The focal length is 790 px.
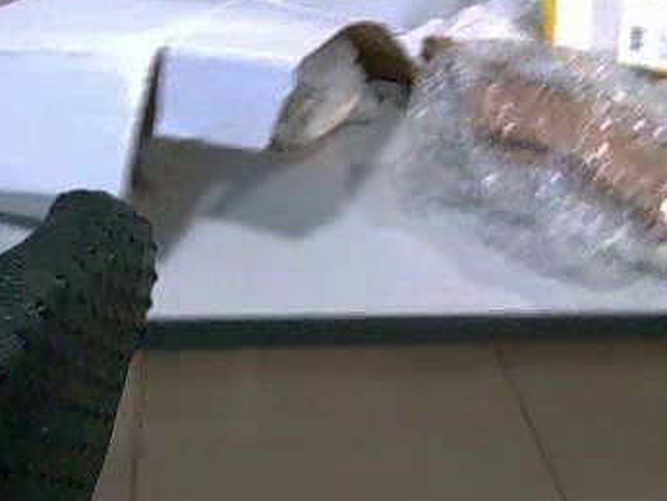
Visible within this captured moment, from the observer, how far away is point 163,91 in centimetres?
25.5

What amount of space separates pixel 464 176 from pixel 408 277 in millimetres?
55

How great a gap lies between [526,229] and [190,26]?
14.3cm

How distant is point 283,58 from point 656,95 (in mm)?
171

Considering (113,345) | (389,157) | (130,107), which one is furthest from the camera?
(389,157)

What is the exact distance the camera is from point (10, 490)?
0.222 ft

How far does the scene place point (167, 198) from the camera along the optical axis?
0.303 metres

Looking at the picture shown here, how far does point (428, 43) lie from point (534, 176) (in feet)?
0.431

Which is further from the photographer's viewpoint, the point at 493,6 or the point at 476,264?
the point at 493,6

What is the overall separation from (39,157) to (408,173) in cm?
14.7

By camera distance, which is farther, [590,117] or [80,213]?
[590,117]

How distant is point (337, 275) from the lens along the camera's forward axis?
0.909 ft

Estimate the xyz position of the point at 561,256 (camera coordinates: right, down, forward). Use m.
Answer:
(0.084, 0.002, 0.287)

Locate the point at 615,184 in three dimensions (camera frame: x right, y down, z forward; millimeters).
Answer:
(103, -24, 280)

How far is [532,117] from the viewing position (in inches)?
11.49

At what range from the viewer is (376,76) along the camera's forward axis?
38.3cm

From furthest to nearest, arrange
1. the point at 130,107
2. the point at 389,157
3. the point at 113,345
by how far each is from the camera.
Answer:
the point at 389,157
the point at 130,107
the point at 113,345

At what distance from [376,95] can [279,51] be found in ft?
0.429

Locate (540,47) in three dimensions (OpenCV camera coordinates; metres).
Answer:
(0.086, -0.085, 0.318)

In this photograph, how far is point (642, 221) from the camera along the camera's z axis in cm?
27.9

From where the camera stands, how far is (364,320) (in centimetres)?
26.4

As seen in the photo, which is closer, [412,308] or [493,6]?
[412,308]

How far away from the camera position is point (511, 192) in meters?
0.292
